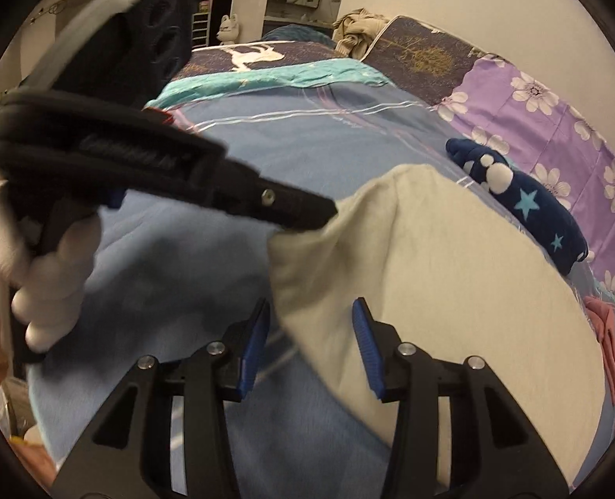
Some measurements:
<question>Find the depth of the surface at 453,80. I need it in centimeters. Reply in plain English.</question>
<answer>The surface at 453,80 is at a depth of 73.9 centimeters.</answer>
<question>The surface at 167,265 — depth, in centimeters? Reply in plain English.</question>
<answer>Relative to the camera, the surface at 167,265 sits at a depth of 14.4 centimeters.</answer>
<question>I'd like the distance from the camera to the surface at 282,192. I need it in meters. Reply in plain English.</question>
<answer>In camera coordinates, the surface at 282,192 has a depth of 0.098 meters.</answer>
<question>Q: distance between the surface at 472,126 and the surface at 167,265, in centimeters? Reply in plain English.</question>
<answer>The surface at 472,126 and the surface at 167,265 are 108.2 centimeters apart.</answer>
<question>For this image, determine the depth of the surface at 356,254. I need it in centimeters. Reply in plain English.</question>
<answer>The camera is separated from the surface at 356,254 by 15.2 centimeters.</answer>
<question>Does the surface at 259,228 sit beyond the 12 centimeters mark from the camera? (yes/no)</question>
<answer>yes</answer>
